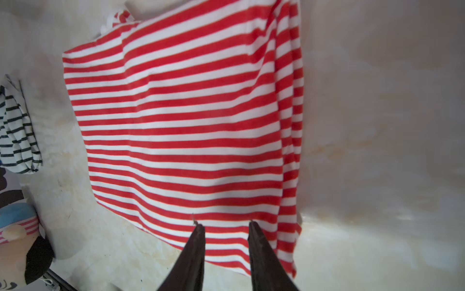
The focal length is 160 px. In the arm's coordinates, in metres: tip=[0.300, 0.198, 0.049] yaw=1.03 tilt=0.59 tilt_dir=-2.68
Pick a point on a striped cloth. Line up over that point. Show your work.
Striped cloth: at (184, 87)
Where the gripper would land: (236, 217)
Error right in the image: about -0.038 m
Error up in the image: about 0.080 m
Image right, in the arm's axes = (cos(yaw), sin(yaw)) = (cos(1.03), sin(1.03)) = (0.515, 0.857)
Image up, in the arm's axes = (-sin(yaw), cos(yaw)) = (-0.857, 0.515)
Move = error right * image right + error up * image up = -0.038 * (0.515, 0.857) + 0.080 * (-0.857, 0.515) = (-0.088, 0.009) m
Goal = tip + move = (0.300, 0.198) + (-0.088, 0.009) = (0.212, 0.207) m
Length of the move = sqrt((-0.088)^2 + 0.009^2) = 0.088 m
Lined up already (within 0.02 m)? 0.088 >= 0.02, so no
